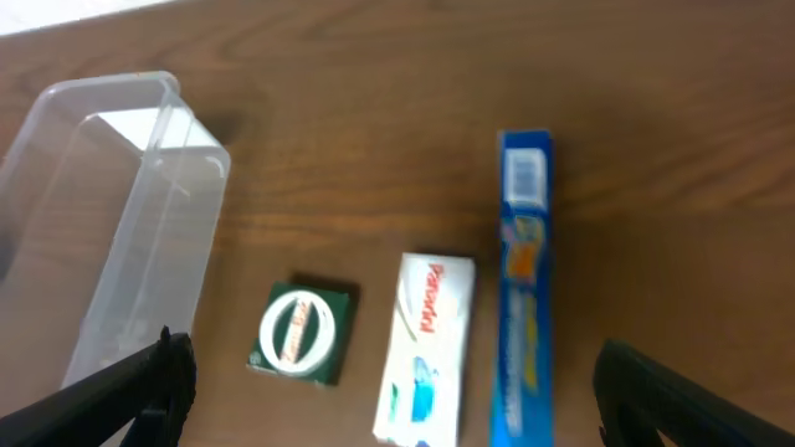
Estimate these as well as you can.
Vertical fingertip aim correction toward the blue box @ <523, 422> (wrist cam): down
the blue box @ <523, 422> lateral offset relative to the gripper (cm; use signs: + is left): -5.4
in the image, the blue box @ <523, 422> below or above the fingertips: below
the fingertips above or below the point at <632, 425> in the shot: above
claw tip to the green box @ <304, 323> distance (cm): 20.3
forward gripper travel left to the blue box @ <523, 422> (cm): 4.6
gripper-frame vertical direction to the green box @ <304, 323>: down
